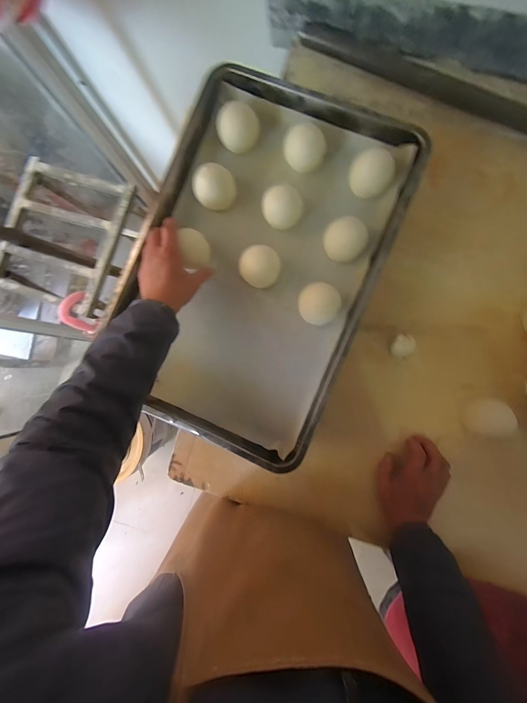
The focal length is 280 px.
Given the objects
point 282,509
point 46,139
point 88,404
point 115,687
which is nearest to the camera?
point 115,687

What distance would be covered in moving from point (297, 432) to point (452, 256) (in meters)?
0.45

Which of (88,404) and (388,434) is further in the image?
(388,434)

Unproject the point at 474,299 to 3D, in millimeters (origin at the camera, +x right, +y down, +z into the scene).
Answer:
(398, -98, 525)

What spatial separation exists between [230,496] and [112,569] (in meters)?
1.12

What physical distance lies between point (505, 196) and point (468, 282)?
0.18 metres

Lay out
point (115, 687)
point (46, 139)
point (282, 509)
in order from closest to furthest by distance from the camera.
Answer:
point (115, 687) < point (282, 509) < point (46, 139)

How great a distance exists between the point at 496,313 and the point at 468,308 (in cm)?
5.2

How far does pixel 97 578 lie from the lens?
3.796ft

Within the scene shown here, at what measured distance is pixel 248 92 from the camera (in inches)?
19.61

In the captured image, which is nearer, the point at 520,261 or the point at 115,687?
the point at 115,687

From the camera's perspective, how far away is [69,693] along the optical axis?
0.14m

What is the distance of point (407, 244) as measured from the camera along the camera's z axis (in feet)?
1.79

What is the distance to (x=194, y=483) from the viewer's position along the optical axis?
534mm

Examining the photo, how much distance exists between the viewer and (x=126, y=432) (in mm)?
362

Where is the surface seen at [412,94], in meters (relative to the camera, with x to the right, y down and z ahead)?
(0.286, -0.495, 0.537)

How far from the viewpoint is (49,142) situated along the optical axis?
84.4cm

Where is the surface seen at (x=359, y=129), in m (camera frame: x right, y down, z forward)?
(0.164, -0.379, 0.478)

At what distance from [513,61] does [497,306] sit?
472mm

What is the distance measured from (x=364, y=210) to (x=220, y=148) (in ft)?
0.94

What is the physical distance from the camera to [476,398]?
50.8 centimetres

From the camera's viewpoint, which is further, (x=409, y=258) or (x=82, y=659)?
(x=409, y=258)

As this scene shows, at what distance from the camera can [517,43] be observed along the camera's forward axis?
1.678 feet
